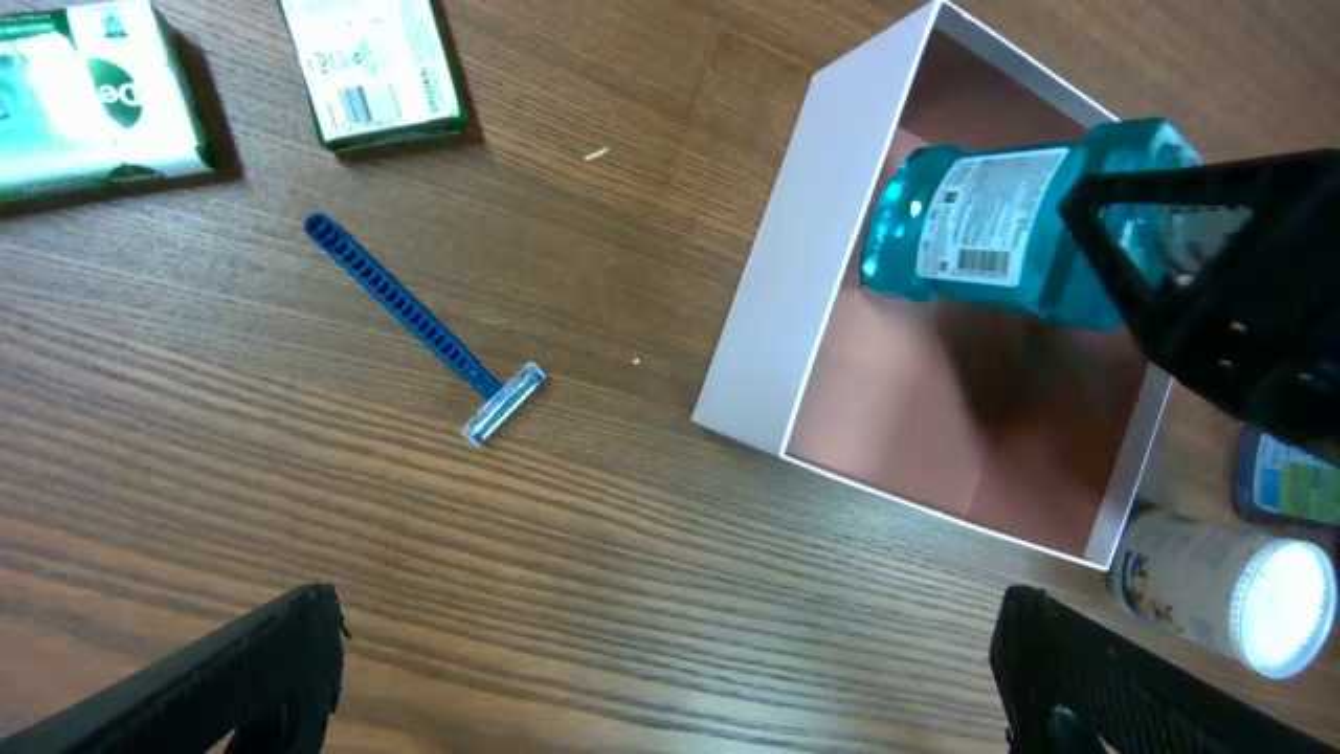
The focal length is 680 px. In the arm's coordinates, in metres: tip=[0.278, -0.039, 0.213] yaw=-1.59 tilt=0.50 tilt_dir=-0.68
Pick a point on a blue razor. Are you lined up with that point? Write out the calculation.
Blue razor: pixel (505, 396)
Going straight down, the gripper lands at: (508, 420)
Offset right in the picture: about -0.003 m
Offset up in the picture: about 0.012 m
Picture right, in the arm's axes = (cos(yaw), sin(yaw)) = (cos(-1.59), sin(-1.59)) = (-0.019, -1.000)
Picture up, in the arm's axes = (-sin(yaw), cos(yaw)) = (1.000, -0.019)
Move = offset right * picture right + offset up * picture up = -0.003 * (-0.019, -1.000) + 0.012 * (1.000, -0.019) = (0.012, 0.003) m
Target = tip + move = (0.278, -0.039) + (0.012, 0.003) = (0.290, -0.036) m
Length of the move = sqrt(0.012^2 + 0.003^2) = 0.012 m
Lined up (within 0.02 m)? 0.012 < 0.02, so yes
